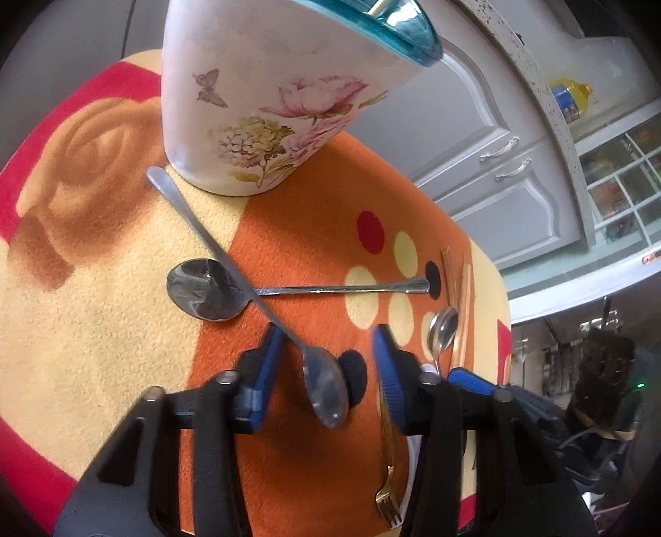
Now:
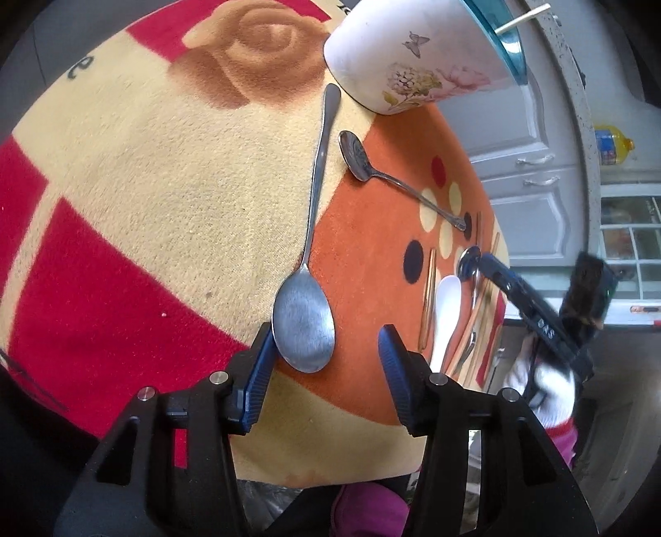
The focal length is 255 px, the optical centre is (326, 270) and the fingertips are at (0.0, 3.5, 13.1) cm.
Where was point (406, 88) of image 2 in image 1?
[248, 156]
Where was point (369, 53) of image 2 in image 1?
[180, 132]
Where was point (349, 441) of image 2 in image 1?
out of view
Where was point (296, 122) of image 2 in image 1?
[126, 273]
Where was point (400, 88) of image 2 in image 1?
[242, 159]
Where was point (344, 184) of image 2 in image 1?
[207, 332]
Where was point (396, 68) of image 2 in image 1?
[216, 136]
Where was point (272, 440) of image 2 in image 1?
out of view
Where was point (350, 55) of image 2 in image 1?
[172, 140]
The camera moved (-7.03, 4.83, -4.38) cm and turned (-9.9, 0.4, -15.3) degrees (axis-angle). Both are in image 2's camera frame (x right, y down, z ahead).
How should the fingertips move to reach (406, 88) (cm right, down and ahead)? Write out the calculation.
Match in image 1: (248, 156)
Lens distortion: too large to triangulate
Depth by eye: about 13.1 cm
Right of the camera: about 5.3 cm
Down from the camera: about -12.0 cm
Offset = (right, down, depth) - fingertips = (5.3, -12.0, 13.1) - (0.0, 3.5, 13.1) = (5.3, -15.5, 0.0) cm
Between the fingers? no
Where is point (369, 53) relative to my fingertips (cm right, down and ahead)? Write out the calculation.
Match in image 1: (180, 132)
Lens distortion: too large to triangulate
Depth by eye: about 11.7 cm
Right of the camera: about 2.7 cm
Down from the camera: about -13.8 cm
Offset = (right, down, depth) - fingertips = (2.7, -13.8, 11.7) - (0.0, 3.5, 13.1) = (2.7, -17.3, -1.4) cm
Between the fingers? no
